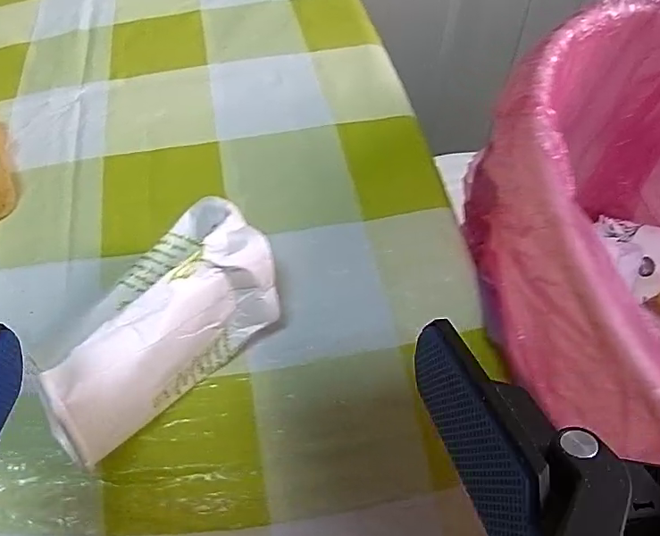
Ranking the surface at 164,353 and the surface at 84,146 by distance from the camera, which comes out farther? The surface at 84,146.
Ranking the surface at 0,104 and the surface at 271,15 by distance from the camera, which comes out farther? The surface at 271,15.
Ranking the surface at 513,149 and the surface at 322,267 by distance from the camera, which comes out farther? The surface at 322,267.
